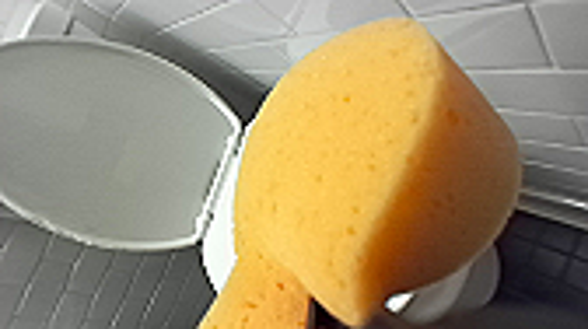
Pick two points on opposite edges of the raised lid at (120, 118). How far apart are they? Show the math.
Actual size ≈ 37.2 cm
Edges: (120, 47), (120, 246)
Apparent size = 246 − 47 = 199 px
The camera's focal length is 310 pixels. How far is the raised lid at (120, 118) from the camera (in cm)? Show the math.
Distance from the camera = focal length × actual size / apparent size = 310 × 37.2 / 199 = 57.9 cm
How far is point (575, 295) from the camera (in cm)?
52.7
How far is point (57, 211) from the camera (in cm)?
53.8
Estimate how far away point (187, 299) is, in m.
1.017
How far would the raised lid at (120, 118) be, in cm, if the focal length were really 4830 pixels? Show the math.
Distance from the camera = focal length × actual size / apparent size = 4830 × 37.2 / 199 = 902.9 cm
